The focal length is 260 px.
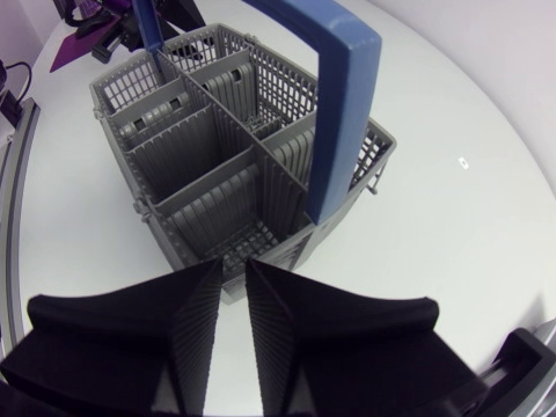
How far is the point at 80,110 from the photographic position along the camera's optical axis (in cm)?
32.3

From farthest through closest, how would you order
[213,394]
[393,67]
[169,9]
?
[393,67], [169,9], [213,394]

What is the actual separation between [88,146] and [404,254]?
41.6 cm

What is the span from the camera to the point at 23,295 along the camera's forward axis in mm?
191

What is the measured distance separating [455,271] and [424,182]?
0.113 meters

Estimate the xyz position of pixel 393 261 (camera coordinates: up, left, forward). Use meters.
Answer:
(-0.053, -0.118, 0.246)

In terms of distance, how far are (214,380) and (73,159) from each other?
1.081ft

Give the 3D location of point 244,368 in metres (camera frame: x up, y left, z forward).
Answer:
(-0.138, 0.023, 0.195)

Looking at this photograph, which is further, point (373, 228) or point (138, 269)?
point (373, 228)

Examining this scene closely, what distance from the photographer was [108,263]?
225mm

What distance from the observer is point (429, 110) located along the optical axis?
0.350 metres

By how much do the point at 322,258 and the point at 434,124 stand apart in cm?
27.9

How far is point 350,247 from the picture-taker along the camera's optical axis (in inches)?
9.84

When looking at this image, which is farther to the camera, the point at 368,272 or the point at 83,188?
the point at 83,188

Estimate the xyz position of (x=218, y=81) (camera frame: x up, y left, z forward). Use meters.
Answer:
(0.118, 0.052, 0.220)

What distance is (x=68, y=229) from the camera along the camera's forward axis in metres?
0.235

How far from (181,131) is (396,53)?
467 mm

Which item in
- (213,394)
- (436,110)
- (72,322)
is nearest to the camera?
(72,322)

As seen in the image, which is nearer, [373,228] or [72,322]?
[72,322]

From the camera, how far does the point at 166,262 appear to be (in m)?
0.232

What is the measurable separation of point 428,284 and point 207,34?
1.130 ft

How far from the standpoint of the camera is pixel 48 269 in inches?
8.32

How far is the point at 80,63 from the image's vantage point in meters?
0.395
